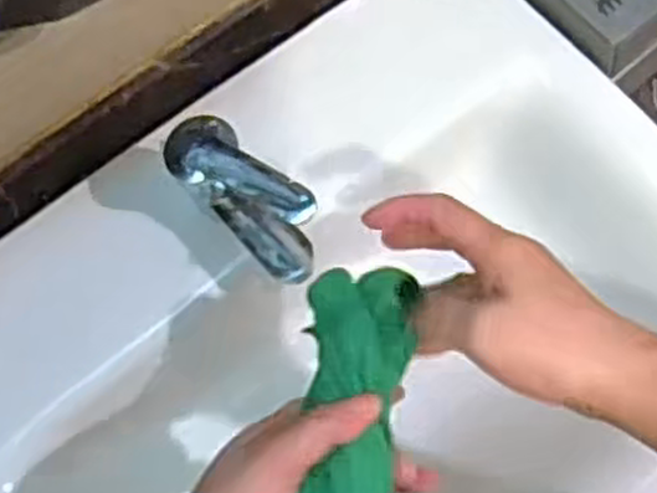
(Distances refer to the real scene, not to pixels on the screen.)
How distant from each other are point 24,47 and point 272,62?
17.4cm

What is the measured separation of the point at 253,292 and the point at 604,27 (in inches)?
13.68

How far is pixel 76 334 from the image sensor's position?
0.706 m

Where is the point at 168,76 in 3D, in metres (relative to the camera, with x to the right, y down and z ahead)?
(-0.121, -0.135, 0.749)

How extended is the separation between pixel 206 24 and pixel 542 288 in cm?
42.3

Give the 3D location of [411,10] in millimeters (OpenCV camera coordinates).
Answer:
(68, -189, 728)

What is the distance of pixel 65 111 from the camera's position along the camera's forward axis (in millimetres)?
714

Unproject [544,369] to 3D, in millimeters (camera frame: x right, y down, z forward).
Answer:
(93, 52, 395)

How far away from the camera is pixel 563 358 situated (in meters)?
0.393

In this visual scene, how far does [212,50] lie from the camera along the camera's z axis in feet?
2.497

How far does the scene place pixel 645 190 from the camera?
64.7 cm

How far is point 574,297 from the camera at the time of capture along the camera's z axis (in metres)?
0.406

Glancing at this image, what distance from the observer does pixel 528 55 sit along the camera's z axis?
70.2cm

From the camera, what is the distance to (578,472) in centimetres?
64.7

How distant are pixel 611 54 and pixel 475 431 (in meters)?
0.304

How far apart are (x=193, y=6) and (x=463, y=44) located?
208mm

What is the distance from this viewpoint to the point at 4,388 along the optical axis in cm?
69.3
